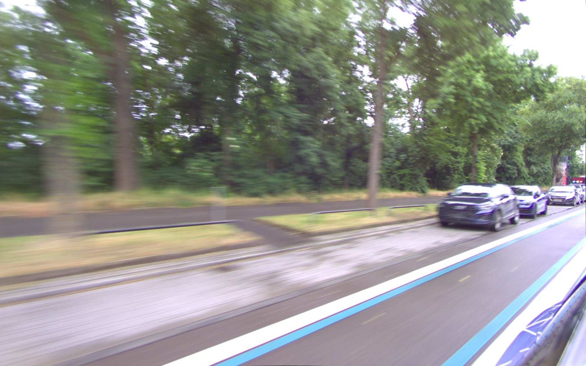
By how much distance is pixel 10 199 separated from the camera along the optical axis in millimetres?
9245

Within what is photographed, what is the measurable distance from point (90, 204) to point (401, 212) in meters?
10.6

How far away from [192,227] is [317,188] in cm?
1127

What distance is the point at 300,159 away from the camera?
1640 centimetres

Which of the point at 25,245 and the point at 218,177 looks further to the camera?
the point at 218,177

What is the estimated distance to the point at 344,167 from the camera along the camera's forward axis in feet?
68.8

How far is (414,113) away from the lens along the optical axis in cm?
3358

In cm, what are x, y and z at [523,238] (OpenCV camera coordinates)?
(624, 152, 805)

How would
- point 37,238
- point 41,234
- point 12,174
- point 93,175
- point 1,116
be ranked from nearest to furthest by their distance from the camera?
1. point 37,238
2. point 41,234
3. point 12,174
4. point 1,116
5. point 93,175

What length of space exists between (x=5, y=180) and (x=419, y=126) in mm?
24525

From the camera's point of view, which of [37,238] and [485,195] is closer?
[37,238]

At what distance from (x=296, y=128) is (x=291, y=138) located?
1006 millimetres

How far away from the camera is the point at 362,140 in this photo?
19.6 meters

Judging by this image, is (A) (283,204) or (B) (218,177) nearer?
(A) (283,204)

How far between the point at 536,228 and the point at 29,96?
1977 centimetres

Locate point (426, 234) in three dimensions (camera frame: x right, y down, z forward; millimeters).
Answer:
(3950, 1514, 8680)

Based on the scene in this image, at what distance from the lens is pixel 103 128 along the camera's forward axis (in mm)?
15842

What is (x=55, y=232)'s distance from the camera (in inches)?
212

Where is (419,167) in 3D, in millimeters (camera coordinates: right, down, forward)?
(10929, -961, 25402)

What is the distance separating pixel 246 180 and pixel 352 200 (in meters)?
6.54

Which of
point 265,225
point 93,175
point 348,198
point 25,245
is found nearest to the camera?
point 25,245

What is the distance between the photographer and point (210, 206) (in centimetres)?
1175

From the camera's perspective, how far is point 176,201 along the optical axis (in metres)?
11.3
